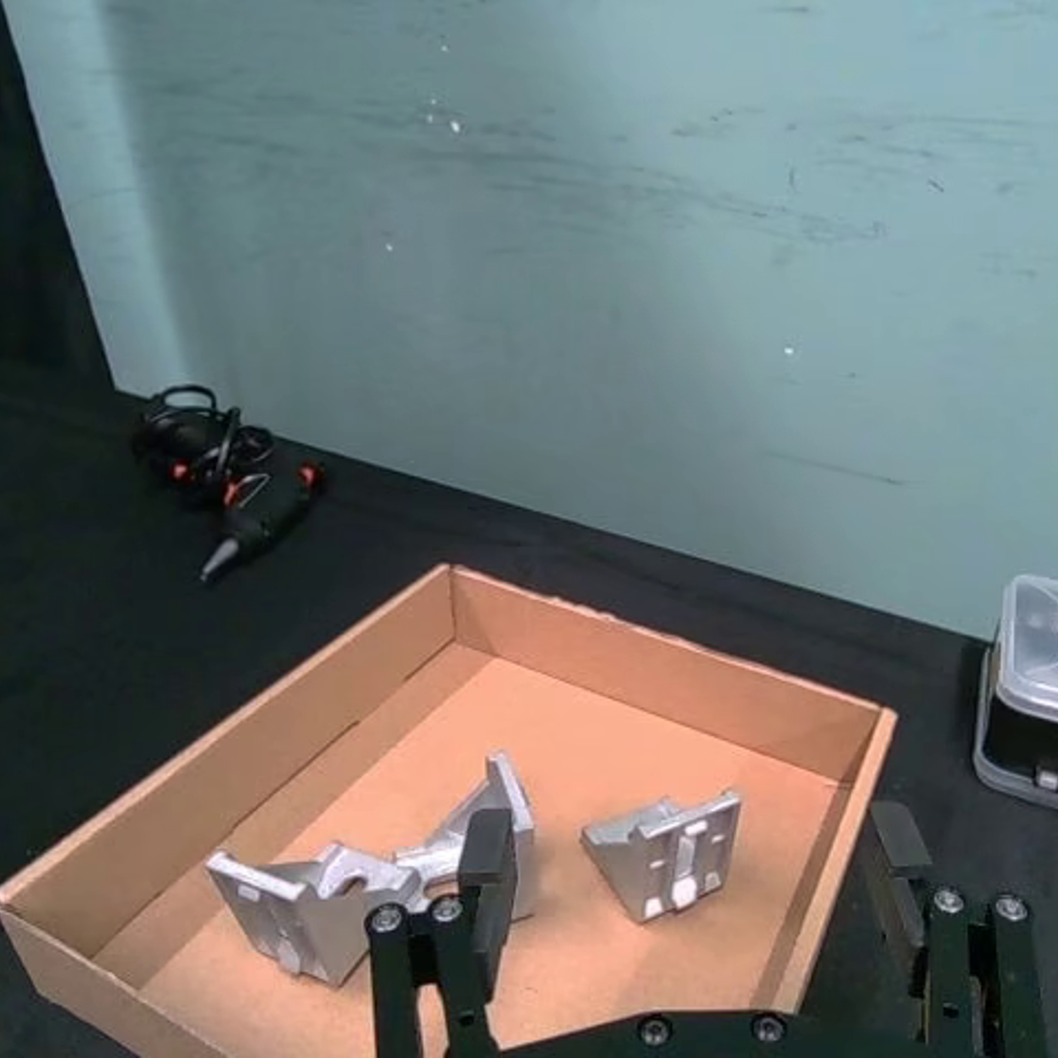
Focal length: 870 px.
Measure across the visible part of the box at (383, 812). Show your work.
Actual size ~ 24.6 cm
Edge pixels: (66, 838), (875, 774)
Size in the image = sqrt((875 - 66)**2 + (838 - 774)**2) = 812 px
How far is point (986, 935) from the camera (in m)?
0.131
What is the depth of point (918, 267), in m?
0.618
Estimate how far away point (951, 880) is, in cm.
29.9
